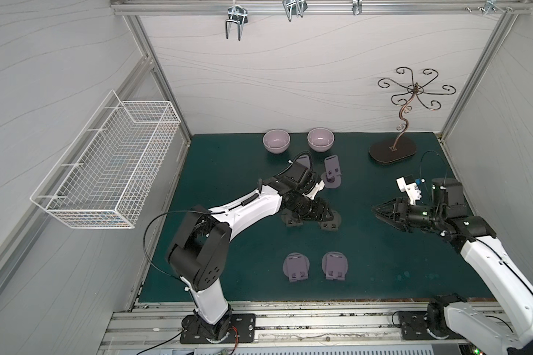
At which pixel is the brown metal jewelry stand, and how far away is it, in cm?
(392, 150), 117.2 cm
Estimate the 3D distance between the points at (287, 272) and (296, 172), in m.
0.336
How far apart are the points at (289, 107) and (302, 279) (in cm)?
68.2
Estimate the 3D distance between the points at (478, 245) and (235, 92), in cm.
95.0
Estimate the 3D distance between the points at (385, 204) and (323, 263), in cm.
30.3
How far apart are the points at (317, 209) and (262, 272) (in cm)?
28.9
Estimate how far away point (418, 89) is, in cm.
94.8
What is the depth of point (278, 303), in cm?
81.2
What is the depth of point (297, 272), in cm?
83.8
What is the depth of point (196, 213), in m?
0.490
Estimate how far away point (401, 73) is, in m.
0.996
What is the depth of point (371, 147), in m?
1.175
